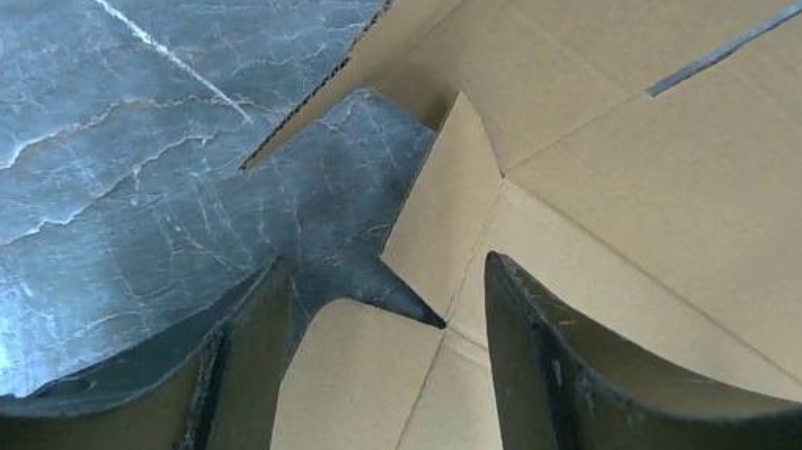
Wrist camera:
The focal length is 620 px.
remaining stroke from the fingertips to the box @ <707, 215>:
5.1 centimetres
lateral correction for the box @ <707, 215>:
Right
